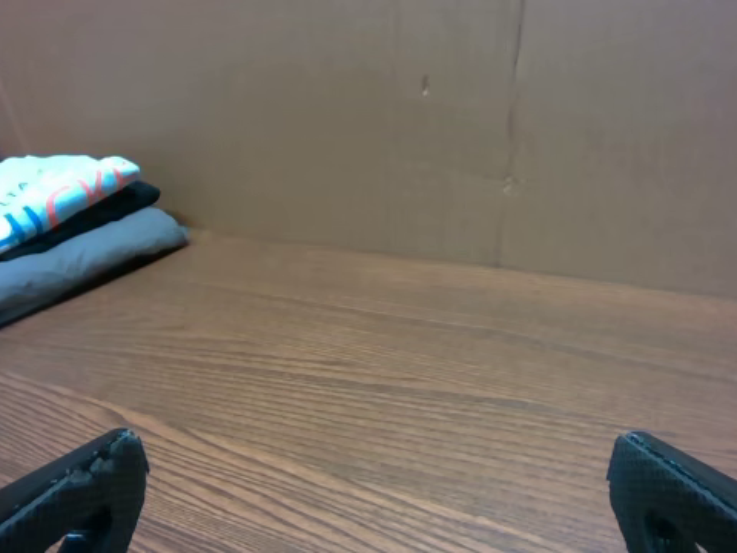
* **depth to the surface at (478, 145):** 23 inches
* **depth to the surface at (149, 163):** 30 inches
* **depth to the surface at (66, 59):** 29 inches
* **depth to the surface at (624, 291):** 22 inches
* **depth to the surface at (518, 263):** 24 inches
